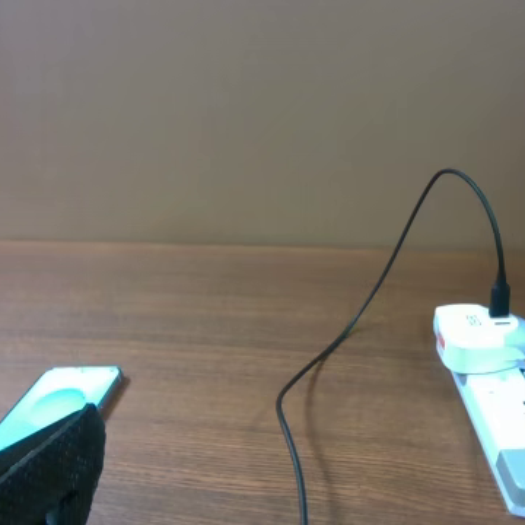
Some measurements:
Along the direction of approach, how far does the phone lie ahead of the tips in cm? A rough figure will do. Digits only.
23
Q: lateral offset of the phone from the end effector's fingertips. Answer in cm. A rough figure will do. Digits only. Positive means left.
21
